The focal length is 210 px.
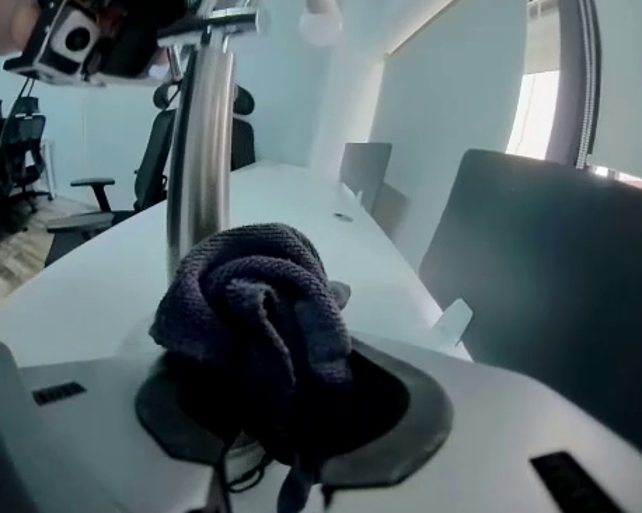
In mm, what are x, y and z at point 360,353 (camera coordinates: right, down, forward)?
(17, 40, 84)

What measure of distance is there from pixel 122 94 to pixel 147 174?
167.5 cm

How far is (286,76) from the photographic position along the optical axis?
49.11 inches

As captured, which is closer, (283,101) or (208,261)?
(208,261)

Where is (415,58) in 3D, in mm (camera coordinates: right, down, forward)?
(514, -983, 761)

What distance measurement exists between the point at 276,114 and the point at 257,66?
1.375 feet

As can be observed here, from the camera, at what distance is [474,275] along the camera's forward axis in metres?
0.250

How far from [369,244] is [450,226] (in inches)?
9.22

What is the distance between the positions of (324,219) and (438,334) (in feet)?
1.381

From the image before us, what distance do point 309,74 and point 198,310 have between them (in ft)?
5.985

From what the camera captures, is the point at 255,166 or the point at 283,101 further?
the point at 283,101

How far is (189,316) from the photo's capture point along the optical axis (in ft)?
0.229

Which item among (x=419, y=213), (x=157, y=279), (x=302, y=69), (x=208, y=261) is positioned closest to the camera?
(x=208, y=261)

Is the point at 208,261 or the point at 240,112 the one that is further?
the point at 240,112

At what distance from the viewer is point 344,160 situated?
4.280ft

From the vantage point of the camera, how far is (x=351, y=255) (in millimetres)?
449

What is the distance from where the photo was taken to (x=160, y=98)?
621 millimetres

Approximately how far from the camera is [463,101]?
495 millimetres

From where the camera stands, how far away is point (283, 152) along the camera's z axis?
5.079 ft

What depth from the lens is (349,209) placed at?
2.493ft

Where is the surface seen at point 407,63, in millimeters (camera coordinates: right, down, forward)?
(505, -1033, 847)

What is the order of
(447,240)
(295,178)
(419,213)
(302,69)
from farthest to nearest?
(302,69) → (295,178) → (419,213) → (447,240)

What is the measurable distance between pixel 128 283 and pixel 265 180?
77.8 cm
